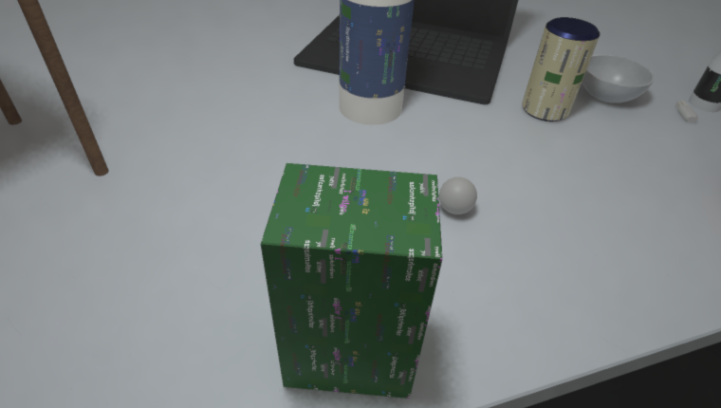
**Camera distance of the surface at (415, 283)?**
about 26.1 cm

**I'd like the distance from the camera to the surface at (471, 45).**
about 79.4 cm

**Let me know the depth of the ball located at (457, 195).**
about 47.8 cm

**Estimate how far from the lens the surface at (692, 153) is.**
about 60.6 cm

**Range to the bowl located at (618, 75)?**
about 72.2 cm

**For the surface at (394, 50) and the surface at (337, 329), how much farther from the camera is the first?**
about 26.5 cm

